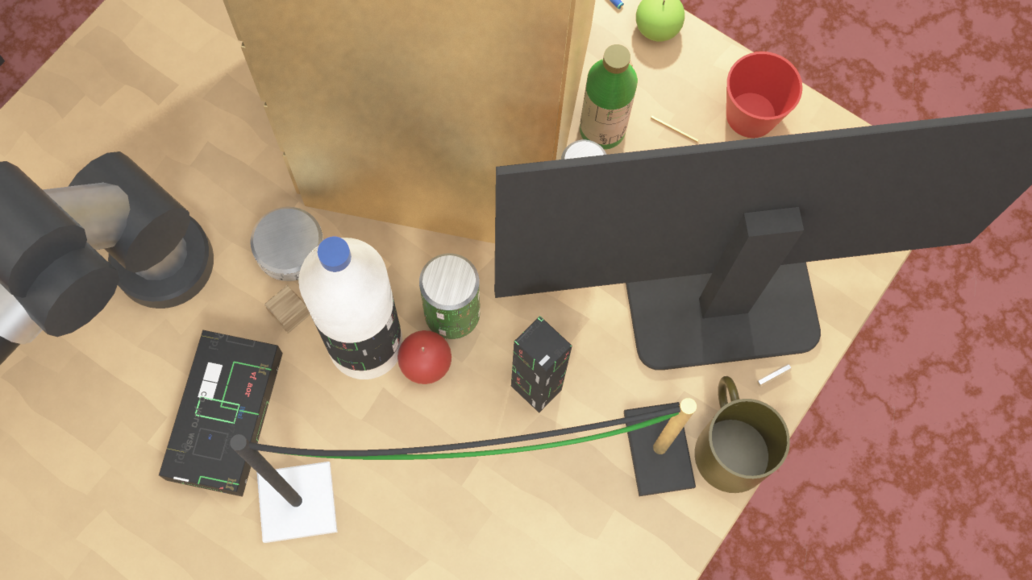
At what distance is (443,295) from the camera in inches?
52.01

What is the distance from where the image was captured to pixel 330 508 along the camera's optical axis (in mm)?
1351

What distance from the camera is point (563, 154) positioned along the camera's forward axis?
4.486 ft

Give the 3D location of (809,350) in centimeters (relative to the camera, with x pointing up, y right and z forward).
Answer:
(-7.1, 34.6, 142.8)

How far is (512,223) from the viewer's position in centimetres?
113.9

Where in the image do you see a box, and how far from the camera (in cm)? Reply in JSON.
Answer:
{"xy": [539, 363], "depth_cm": 122.7}

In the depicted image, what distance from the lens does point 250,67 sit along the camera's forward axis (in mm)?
1180

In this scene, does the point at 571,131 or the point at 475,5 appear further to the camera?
the point at 571,131

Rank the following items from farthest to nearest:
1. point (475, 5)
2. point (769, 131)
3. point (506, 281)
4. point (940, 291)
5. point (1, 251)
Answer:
point (940, 291) > point (769, 131) > point (506, 281) > point (1, 251) > point (475, 5)

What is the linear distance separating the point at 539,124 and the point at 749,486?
0.482 m

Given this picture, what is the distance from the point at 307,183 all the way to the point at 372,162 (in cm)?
13.1

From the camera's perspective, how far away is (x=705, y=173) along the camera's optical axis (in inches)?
42.70

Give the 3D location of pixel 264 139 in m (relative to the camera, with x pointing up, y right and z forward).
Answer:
(0.187, -0.313, 1.509)

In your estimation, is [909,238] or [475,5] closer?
[475,5]

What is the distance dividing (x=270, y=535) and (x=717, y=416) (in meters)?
0.509

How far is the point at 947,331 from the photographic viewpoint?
241.6cm

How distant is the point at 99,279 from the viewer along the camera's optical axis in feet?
3.887

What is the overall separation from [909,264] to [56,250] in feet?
5.908
